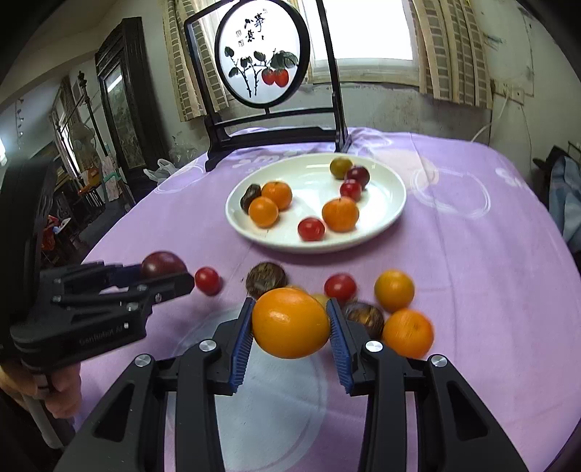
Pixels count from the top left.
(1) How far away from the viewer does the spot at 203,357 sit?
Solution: About 2.7 inches.
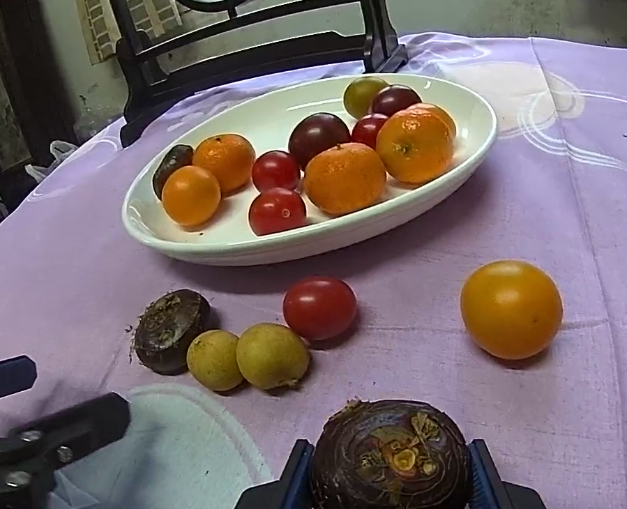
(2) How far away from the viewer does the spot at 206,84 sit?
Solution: About 21.3 inches.
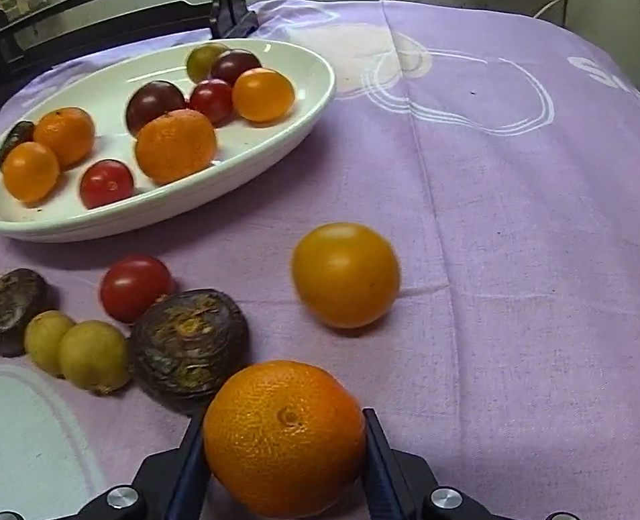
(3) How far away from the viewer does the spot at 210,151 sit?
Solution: About 8.1 inches.
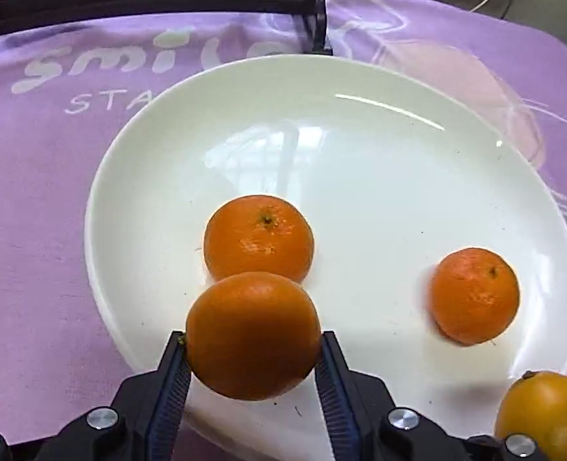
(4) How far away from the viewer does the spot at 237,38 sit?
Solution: About 12.4 inches.
